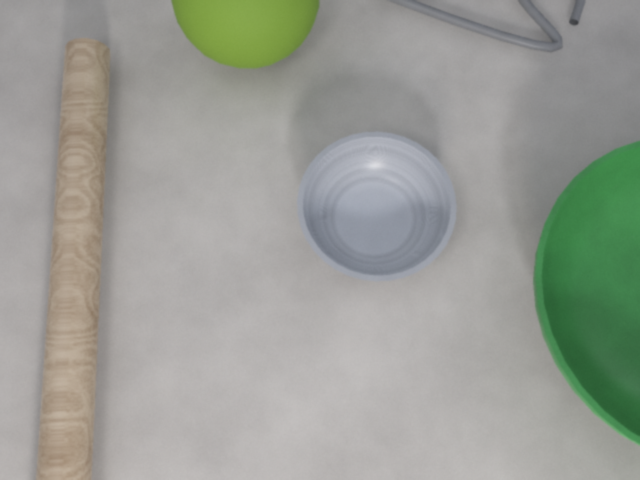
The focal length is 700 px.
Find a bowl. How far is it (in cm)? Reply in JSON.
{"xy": [376, 206], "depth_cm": 38.2}
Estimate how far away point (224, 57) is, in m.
0.374
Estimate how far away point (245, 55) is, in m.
0.370
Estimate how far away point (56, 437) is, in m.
0.324
